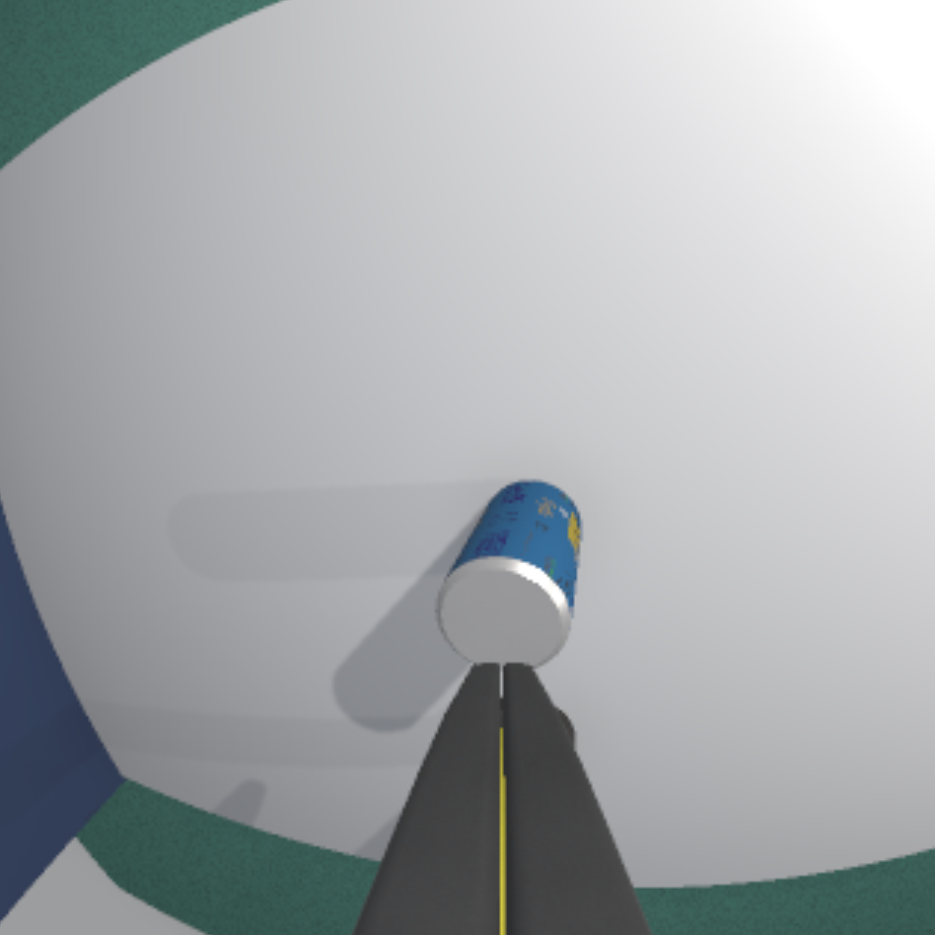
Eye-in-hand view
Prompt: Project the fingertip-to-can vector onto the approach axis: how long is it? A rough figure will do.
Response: 11 cm

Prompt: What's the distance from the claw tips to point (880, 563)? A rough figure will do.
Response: 34 cm

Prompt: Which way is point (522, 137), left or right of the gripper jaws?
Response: right

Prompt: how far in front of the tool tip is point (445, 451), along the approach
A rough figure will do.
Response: 24 cm

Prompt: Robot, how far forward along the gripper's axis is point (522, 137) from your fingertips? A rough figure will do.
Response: 23 cm

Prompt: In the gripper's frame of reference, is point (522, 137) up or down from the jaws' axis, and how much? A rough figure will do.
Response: 20 cm up

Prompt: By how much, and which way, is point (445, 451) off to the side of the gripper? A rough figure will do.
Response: 4 cm to the left

